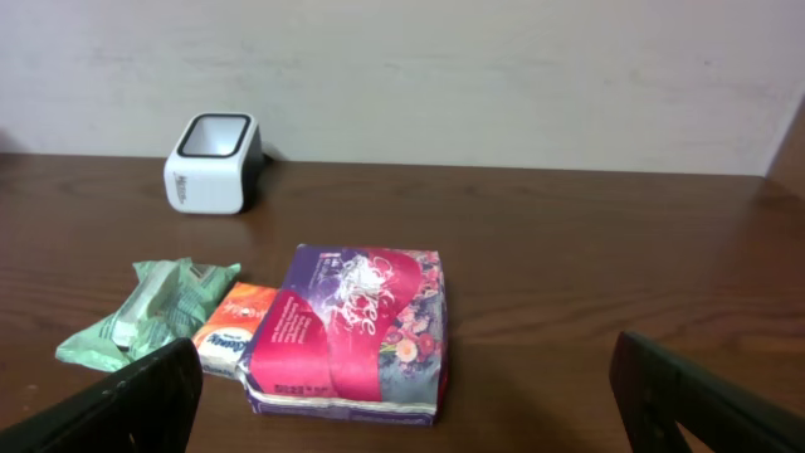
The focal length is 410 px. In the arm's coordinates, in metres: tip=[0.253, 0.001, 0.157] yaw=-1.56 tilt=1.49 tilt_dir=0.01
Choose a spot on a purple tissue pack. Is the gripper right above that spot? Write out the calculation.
Purple tissue pack: at (352, 329)
Going straight down, the gripper lands: below the image
Error right in the image ≈ -0.028 m
Error up in the image ≈ 0.116 m
Image right, in the arm's axes = (cos(yaw), sin(yaw)) = (cos(-1.56), sin(-1.56)) = (0.011, -1.000)
Image up, in the arm's axes = (-sin(yaw), cos(yaw)) = (1.000, 0.011)
Move = error right * image right + error up * image up = -0.028 * (0.011, -1.000) + 0.116 * (1.000, 0.011) = (0.116, 0.029) m
New position = tip + move = (0.253, 0.001) + (0.116, 0.029) = (0.369, 0.030) m
Distance to move = sqrt(0.116^2 + 0.029^2) = 0.120 m
Lined up (within 0.02 m)? 0.120 >= 0.02, so no
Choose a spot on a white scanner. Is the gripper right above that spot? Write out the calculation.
White scanner: at (211, 160)
Going straight down, the gripper lands: below the image
Error right in the image ≈ -0.207 m
Error up in the image ≈ 0.353 m
Image right, in the arm's axes = (cos(yaw), sin(yaw)) = (cos(-1.56), sin(-1.56)) = (0.011, -1.000)
Image up, in the arm's axes = (-sin(yaw), cos(yaw)) = (1.000, 0.011)
Move = error right * image right + error up * image up = -0.207 * (0.011, -1.000) + 0.353 * (1.000, 0.011) = (0.351, 0.211) m
New position = tip + move = (0.253, 0.001) + (0.351, 0.211) = (0.604, 0.212) m
Distance to move = sqrt(0.351^2 + 0.211^2) = 0.410 m
Lined up (within 0.02 m)? 0.410 >= 0.02, so no
